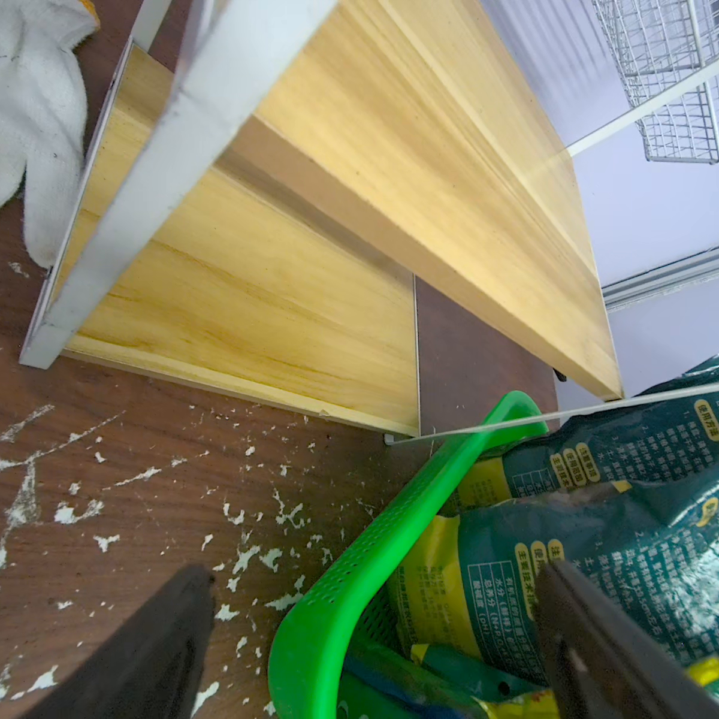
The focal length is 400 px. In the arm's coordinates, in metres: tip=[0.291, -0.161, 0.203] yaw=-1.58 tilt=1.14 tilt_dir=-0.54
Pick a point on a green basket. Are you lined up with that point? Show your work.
Green basket: pixel (310, 647)
Where the gripper would land if lowered vertically: (101, 566)
Error right in the image ≈ 0.075 m
Error up in the image ≈ -0.034 m
Image right, in the arm's axes = (cos(yaw), sin(yaw)) = (cos(-1.58), sin(-1.58)) = (-0.009, -1.000)
Image up, in the arm's axes = (-sin(yaw), cos(yaw)) = (1.000, -0.009)
Move = error right · image right + error up · image up = 0.075 · (-0.009, -1.000) + (-0.034) · (1.000, -0.009) = (-0.035, -0.075) m
New position = tip + move = (0.291, -0.161) + (-0.035, -0.075) = (0.256, -0.236) m
Length of the move = √((-0.035)² + (-0.075)²) = 0.083 m
Lined up (within 0.02 m)? 0.083 ≥ 0.02, so no
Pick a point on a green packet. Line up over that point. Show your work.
Green packet: pixel (653, 443)
Where the gripper would land if lowered vertically: (101, 566)
Error right in the image ≈ 0.244 m
Error up in the image ≈ 0.067 m
Image right, in the arm's axes = (cos(yaw), sin(yaw)) = (cos(-1.58), sin(-1.58)) = (-0.009, -1.000)
Image up, in the arm's axes = (-sin(yaw), cos(yaw)) = (1.000, -0.009)
Move = error right · image right + error up · image up = 0.244 · (-0.009, -1.000) + 0.067 · (1.000, -0.009) = (0.065, -0.245) m
New position = tip + move = (0.291, -0.161) + (0.065, -0.245) = (0.356, -0.406) m
Length of the move = √(0.065² + (-0.245)²) = 0.253 m
Lined up already (within 0.02 m)? 0.253 ≥ 0.02, so no
